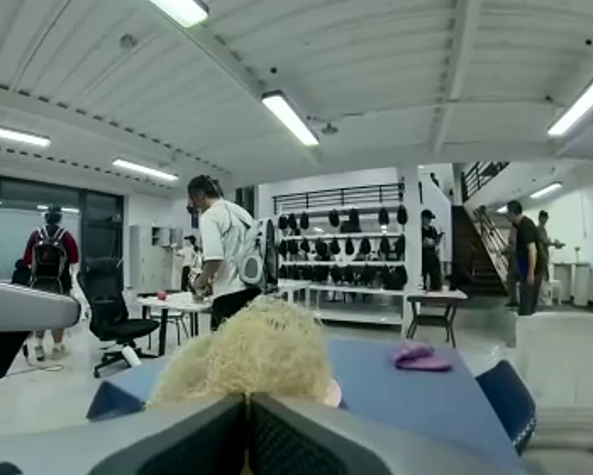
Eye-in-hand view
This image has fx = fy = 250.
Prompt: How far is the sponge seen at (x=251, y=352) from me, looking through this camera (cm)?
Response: 11.3

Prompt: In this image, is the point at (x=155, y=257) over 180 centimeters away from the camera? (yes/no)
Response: yes

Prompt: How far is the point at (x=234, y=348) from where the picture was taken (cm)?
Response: 11.4

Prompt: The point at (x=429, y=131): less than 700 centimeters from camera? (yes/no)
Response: yes

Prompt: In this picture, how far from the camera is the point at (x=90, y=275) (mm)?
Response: 1863

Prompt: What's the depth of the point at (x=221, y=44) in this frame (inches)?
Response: 69.4

